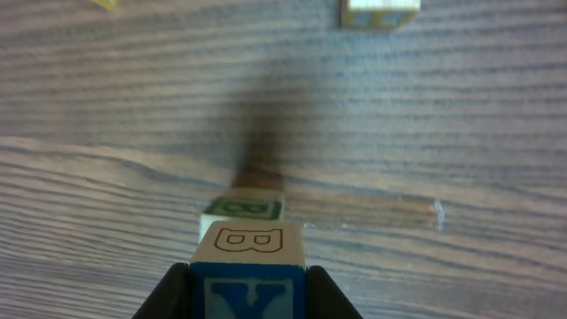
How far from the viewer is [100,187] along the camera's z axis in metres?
0.20

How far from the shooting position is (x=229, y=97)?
0.19 metres

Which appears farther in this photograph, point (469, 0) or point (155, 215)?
point (155, 215)

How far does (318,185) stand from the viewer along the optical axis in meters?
0.19

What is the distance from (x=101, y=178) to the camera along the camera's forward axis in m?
0.20

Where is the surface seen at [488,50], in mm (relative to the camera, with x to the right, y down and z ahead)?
(99, -53, 178)

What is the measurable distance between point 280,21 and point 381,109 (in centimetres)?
6.8

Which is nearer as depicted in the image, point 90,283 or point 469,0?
point 469,0

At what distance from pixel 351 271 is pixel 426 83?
0.10 m

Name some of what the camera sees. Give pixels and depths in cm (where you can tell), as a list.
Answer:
- blue-X cube (247, 287): 8.6 cm
- tower (244, 211)

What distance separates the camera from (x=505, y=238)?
190mm

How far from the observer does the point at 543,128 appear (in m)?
0.18

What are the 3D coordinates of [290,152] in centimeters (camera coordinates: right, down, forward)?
(0.3, -0.4, 18.9)

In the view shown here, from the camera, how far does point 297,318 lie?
0.09m

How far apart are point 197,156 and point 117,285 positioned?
9.2 centimetres

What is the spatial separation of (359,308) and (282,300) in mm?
130

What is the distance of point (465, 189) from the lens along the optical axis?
7.39 inches
